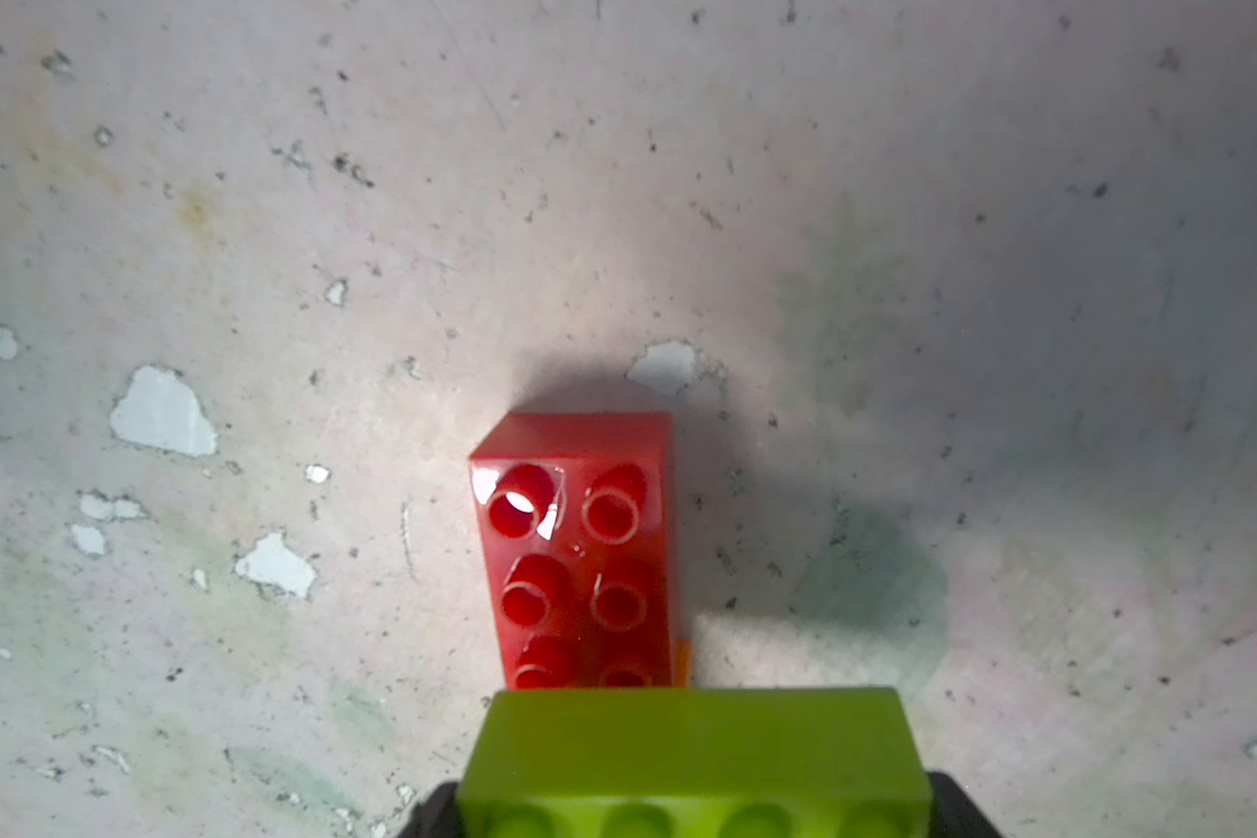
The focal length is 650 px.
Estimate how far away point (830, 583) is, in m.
0.132
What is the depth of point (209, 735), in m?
0.160
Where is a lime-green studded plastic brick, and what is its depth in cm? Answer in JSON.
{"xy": [671, 820], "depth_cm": 7.9}
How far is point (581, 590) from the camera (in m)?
0.107
